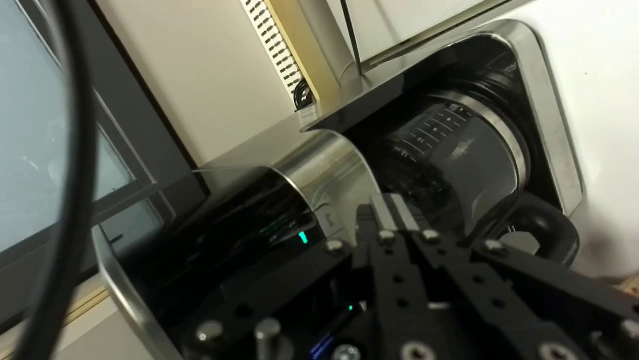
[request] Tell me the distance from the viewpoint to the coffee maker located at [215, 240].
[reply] about 16.8 centimetres
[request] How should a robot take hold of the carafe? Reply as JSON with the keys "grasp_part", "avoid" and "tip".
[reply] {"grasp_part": "the black handle", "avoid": "squeezing or knocking the glass, which may be hot", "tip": "slide it out slowly and keep it upright in case there is liquid inside"}
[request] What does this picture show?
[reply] A tilted close-up shows a black and silver coffee maker with a glass carafe in it, with a black gripper reaching in from the bottom edge.
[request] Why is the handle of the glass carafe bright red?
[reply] The carafe's handle is black, not red.
